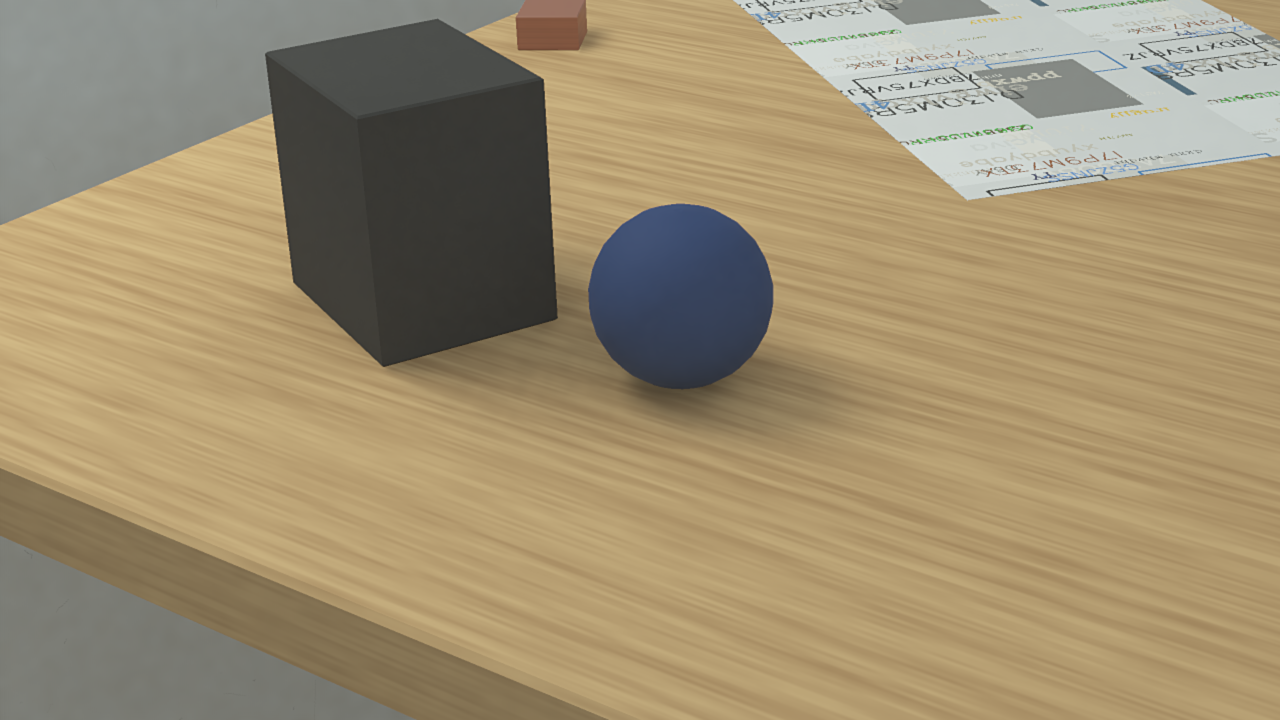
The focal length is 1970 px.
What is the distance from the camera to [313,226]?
0.656 metres

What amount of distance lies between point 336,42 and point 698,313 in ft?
0.563

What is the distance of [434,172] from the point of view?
24.15 inches

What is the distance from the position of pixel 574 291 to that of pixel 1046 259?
0.165 meters

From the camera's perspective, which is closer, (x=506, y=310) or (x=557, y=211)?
(x=506, y=310)

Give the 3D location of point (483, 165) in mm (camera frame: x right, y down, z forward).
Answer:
(-49, -61, 621)

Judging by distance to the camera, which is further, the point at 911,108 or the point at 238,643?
the point at 238,643

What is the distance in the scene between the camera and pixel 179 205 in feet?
2.501

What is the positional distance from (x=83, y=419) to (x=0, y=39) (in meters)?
0.493

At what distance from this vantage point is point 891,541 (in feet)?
1.735

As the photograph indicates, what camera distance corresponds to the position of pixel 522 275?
0.645 m

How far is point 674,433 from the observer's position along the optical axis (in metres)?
0.586

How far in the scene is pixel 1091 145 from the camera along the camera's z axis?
78.6 cm

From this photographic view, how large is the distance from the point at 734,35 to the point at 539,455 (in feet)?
1.328

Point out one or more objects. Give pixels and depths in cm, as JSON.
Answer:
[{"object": "block", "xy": [551, 25], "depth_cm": 91.4}, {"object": "ball", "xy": [680, 296], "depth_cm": 57.7}]

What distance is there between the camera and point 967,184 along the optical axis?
0.754 meters

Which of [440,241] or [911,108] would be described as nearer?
[440,241]

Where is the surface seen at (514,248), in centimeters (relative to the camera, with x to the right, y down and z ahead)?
(-4.1, -3.6, 63.9)
